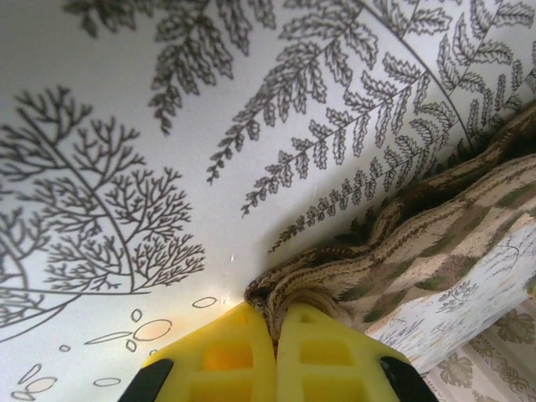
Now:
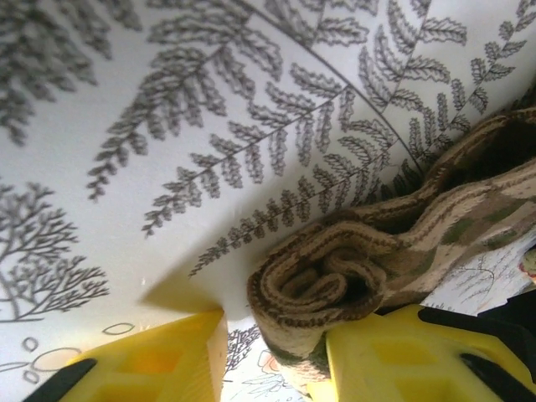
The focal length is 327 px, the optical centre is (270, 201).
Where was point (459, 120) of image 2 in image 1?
[513, 99]
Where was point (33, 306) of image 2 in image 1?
[145, 280]
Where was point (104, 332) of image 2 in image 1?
[193, 305]
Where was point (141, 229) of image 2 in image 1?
[240, 208]
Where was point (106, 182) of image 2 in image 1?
[222, 165]
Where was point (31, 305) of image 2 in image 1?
[144, 279]
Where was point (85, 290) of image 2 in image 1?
[187, 265]
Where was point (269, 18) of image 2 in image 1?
[374, 12]
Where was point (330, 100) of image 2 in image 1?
[409, 85]
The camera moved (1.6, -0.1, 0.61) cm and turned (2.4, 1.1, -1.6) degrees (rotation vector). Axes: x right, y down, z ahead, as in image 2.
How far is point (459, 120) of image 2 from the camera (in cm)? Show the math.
Match in image 1: (513, 99)
Lens distortion: small
Corrected for the turn = (513, 99) rotated by (-2.4, -1.1, 1.6) degrees = (503, 122)
Shift in x = 503 - 459 = 44 px
Pixels from centre = 503 - 270 = 233 px
Depth = (focal length · move right - pixels from centre · move ahead) / shift = (327 · 1.6 - 233 · 0.61) / 44 = (523.2 - 142.13) / 44 = 381.07 / 44 = 8.7 cm
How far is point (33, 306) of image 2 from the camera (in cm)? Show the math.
Match in image 1: (145, 280)
Lens distortion: small
Corrected for the turn = (145, 280) rotated by (-2.4, -1.1, 1.6) degrees = (134, 292)
Shift in x = 134 - 33 = 101 px
Pixels from centre = 134 - 270 = -136 px
Depth = (focal length · move right - pixels from centre · move ahead) / shift = (327 · 1.6 - (-136) · 0.61) / 101 = (523.2 - (-82.96)) / 101 = 606.16 / 101 = 6.0 cm
